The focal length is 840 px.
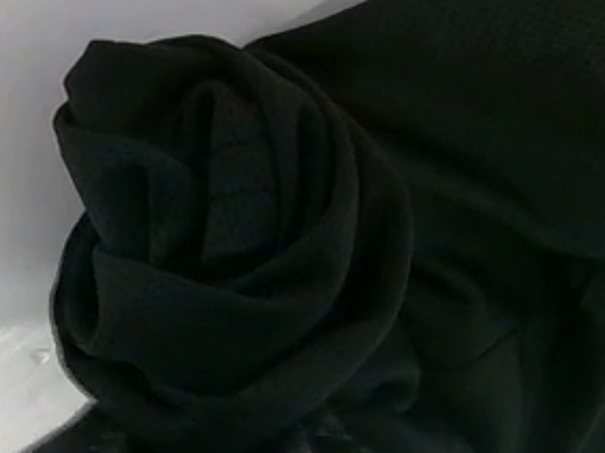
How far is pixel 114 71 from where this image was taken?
11.2 centimetres

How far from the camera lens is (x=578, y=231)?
17.5 cm

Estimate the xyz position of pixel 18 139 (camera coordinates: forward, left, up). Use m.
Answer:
(0.130, 0.045, 0.014)

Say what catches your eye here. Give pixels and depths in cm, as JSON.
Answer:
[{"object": "rest trailing flat", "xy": [533, 125], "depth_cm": 15.6}, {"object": "roll", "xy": [212, 274], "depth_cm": 11.2}]

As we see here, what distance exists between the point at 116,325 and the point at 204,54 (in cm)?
3.9

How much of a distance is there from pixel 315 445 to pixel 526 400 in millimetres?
113

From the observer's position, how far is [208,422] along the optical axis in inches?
4.33

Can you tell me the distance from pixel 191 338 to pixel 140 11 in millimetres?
52

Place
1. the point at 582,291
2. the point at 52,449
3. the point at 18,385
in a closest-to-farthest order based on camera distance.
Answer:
1. the point at 52,449
2. the point at 18,385
3. the point at 582,291

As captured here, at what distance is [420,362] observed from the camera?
17.7cm

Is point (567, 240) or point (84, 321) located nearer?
point (84, 321)

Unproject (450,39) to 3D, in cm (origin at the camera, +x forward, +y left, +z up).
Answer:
(14.5, -2.5, 3.1)

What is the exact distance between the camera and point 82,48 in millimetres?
127

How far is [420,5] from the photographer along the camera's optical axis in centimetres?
14.3

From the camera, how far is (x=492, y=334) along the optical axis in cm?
18.5

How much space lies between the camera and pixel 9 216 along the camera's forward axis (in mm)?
136

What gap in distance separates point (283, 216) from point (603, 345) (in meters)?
0.114

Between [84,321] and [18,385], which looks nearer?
[84,321]
